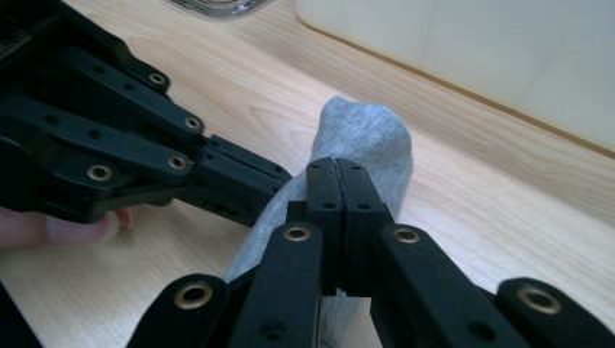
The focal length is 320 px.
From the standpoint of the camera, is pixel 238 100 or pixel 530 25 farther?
pixel 238 100

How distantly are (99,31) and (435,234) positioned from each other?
0.155 meters

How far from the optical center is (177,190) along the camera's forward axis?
112mm

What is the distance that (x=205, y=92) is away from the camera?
0.196 meters

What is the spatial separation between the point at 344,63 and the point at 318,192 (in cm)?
15.1

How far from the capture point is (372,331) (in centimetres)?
11.0

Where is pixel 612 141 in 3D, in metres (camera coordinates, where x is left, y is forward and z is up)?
(-0.145, 0.149, 0.015)

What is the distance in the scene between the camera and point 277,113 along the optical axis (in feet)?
0.599

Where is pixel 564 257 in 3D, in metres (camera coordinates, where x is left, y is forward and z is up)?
(-0.106, 0.129, -0.035)

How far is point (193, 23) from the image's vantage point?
0.241 m

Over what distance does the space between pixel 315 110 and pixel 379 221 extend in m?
0.122

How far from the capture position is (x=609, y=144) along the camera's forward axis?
15.0 cm

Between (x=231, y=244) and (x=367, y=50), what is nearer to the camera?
(x=231, y=244)

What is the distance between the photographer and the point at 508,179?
0.497ft

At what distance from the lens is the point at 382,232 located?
68 millimetres

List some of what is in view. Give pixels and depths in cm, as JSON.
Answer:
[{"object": "sock", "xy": [367, 134], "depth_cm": 9.2}]

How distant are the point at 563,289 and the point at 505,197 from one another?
42 millimetres

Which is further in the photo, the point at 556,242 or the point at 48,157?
the point at 556,242
